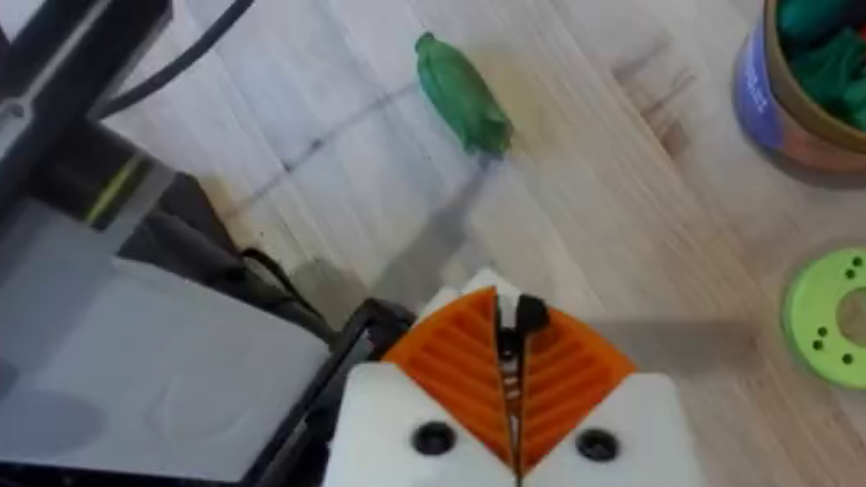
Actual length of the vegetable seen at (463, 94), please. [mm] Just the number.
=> 94
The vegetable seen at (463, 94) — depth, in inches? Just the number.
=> 15.1
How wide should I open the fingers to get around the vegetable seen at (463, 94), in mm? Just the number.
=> 36
